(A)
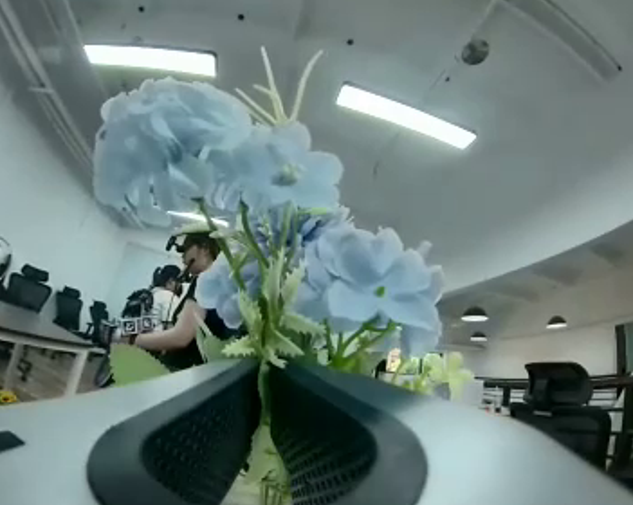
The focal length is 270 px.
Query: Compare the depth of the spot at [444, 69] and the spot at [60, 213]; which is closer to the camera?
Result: spot at [444, 69]
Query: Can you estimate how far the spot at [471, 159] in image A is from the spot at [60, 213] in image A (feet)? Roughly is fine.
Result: 19
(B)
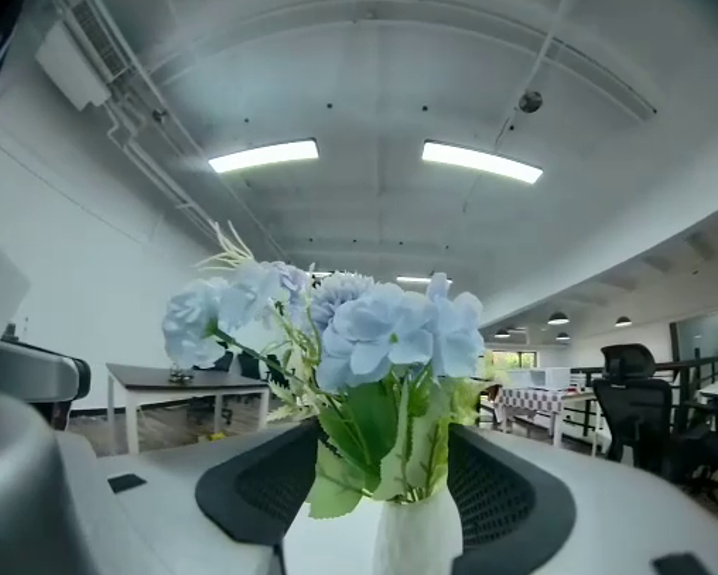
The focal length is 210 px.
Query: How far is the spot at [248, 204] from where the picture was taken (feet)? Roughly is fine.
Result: 13
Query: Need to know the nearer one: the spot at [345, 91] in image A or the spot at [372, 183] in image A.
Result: spot at [345, 91] in image A
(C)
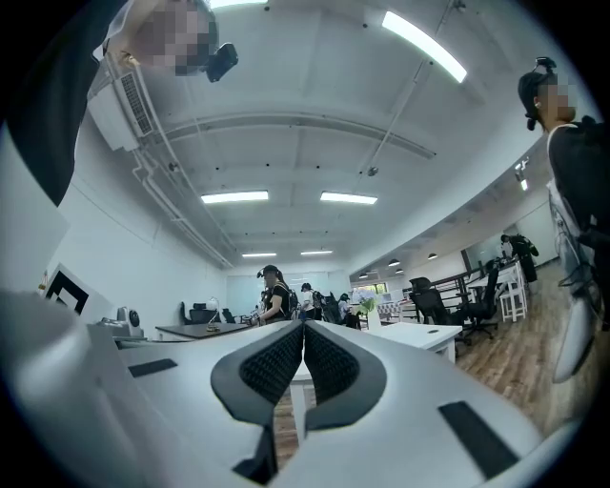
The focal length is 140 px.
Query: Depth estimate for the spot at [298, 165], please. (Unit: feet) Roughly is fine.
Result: 9
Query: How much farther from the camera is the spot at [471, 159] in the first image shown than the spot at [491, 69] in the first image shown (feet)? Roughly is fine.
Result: 4
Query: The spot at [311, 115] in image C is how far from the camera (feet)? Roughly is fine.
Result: 5
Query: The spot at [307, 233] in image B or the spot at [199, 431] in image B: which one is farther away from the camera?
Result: spot at [307, 233] in image B
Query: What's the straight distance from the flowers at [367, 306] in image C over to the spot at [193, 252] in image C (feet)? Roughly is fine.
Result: 15
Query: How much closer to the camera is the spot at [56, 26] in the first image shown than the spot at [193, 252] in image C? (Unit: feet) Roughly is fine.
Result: 8
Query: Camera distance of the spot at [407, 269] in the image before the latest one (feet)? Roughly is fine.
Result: 19
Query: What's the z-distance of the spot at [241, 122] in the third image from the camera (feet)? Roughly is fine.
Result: 5
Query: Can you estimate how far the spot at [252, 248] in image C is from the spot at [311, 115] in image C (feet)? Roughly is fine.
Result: 17
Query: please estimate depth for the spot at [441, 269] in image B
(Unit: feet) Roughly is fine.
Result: 18
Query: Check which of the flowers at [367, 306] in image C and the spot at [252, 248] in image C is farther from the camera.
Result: spot at [252, 248] in image C
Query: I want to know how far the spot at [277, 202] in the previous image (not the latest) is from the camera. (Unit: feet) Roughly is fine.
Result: 13
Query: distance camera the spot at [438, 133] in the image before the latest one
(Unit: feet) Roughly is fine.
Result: 7
